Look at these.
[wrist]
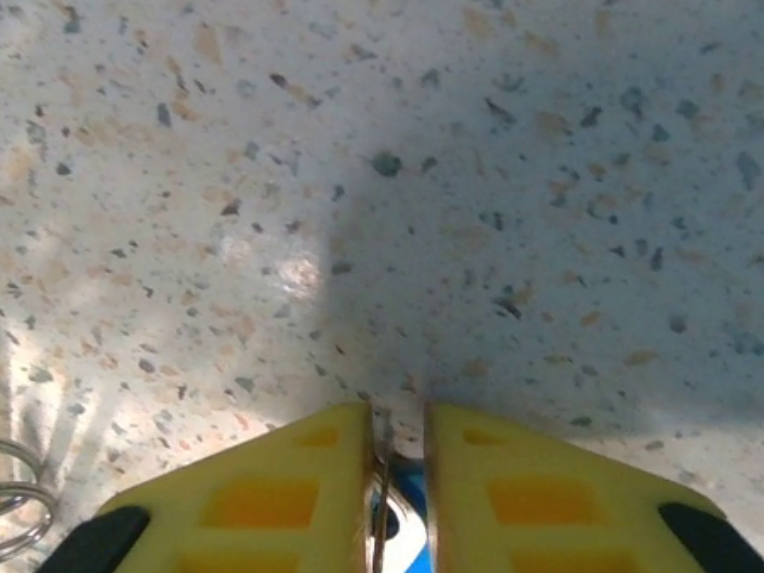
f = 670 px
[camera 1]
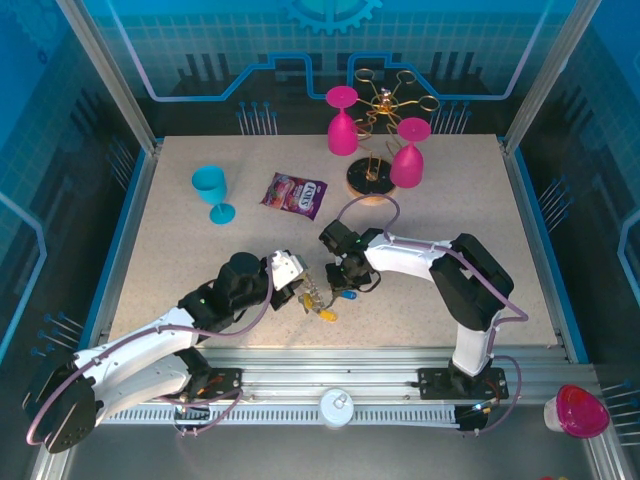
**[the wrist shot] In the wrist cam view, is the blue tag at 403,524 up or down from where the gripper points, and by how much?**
Should be 1.7 centimetres down.

